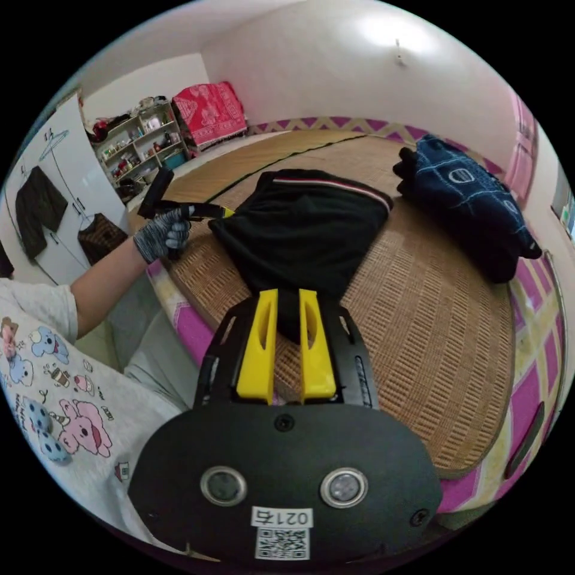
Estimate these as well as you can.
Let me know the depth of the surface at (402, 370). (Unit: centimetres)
15.7 centimetres
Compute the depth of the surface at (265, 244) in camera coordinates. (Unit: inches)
10.9 inches
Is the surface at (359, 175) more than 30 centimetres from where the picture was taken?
yes
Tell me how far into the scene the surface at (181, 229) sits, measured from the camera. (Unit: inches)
11.1 inches
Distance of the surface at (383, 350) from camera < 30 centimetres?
yes
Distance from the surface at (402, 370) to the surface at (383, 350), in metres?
0.035 metres
